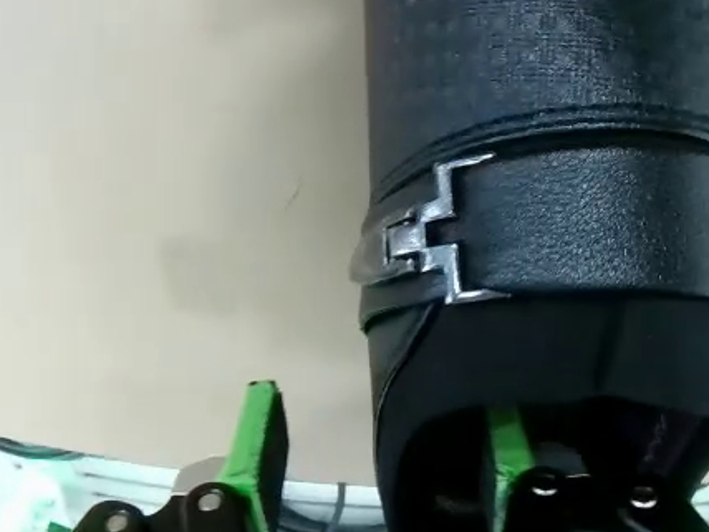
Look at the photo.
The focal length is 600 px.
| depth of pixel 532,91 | 89 millimetres |
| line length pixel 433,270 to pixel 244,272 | 112 millimetres |
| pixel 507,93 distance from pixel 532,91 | 4 millimetres |
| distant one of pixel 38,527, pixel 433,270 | Pixel 38,527 |
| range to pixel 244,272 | 197 millimetres |
